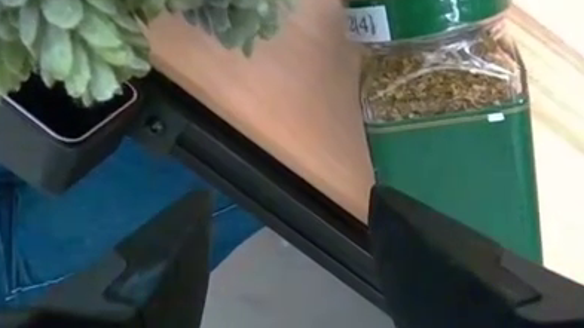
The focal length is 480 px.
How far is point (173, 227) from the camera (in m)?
0.081
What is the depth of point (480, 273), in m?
0.067
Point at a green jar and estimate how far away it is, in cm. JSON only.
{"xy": [452, 109], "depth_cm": 12.3}
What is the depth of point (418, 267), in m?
0.086
